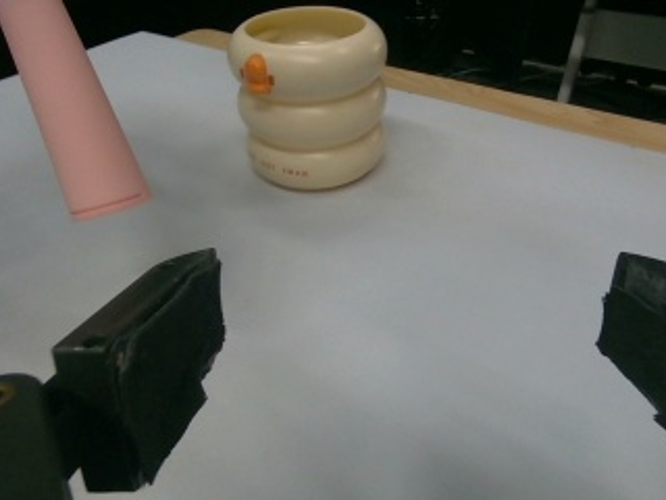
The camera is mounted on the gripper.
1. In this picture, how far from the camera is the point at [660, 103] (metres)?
1.697 m.
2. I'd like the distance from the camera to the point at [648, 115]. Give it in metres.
1.635 m.
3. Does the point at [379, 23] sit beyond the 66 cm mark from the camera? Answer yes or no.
Yes.
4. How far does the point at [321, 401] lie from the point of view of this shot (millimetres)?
203 mm.
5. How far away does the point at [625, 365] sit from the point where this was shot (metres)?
0.082 m.
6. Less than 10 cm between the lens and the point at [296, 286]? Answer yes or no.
No.
